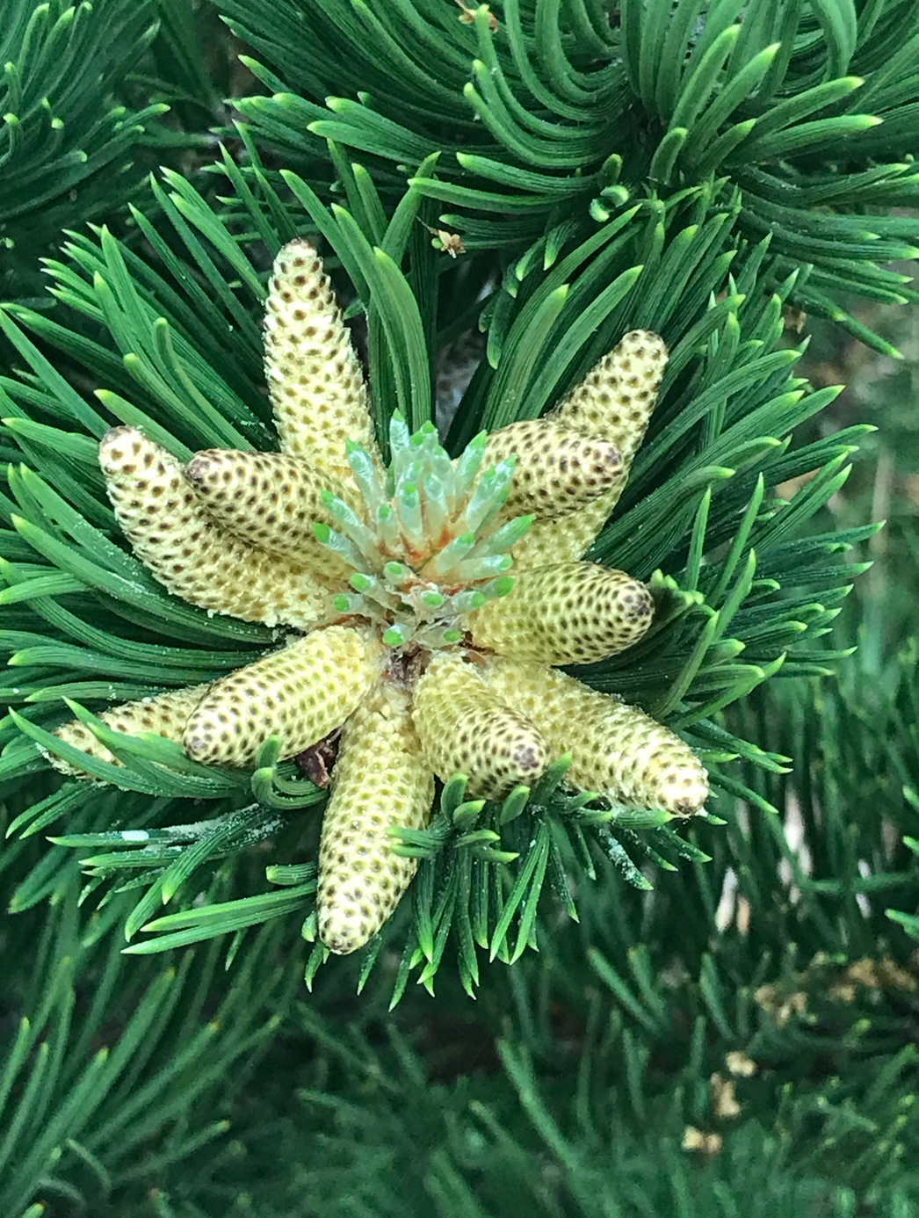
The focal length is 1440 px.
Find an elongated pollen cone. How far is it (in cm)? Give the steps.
Pixel: (368, 820)
Edge pixels: (346, 953), (394, 686)
Size in the image = √((394 - 346)² + (953 - 686)²) = 271 px
Actual size ≈ 2.2 cm
Depth = focal length · actual size / size in the image = 1440 · 2.2 / 271 = 11.7 cm
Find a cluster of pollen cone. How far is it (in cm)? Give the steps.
Pixel: (401, 596)
Edge pixels: (113, 430), (688, 815)
Size in the image = √((688 - 113)² + (815 - 430)²) = 692 px
Actual size ≈ 6.0 cm
Depth = focal length · actual size / size in the image = 1440 · 6.0 / 692 = 12.5 cm
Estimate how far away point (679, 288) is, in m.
0.129
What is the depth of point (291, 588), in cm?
13.0
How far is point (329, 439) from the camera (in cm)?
12.9
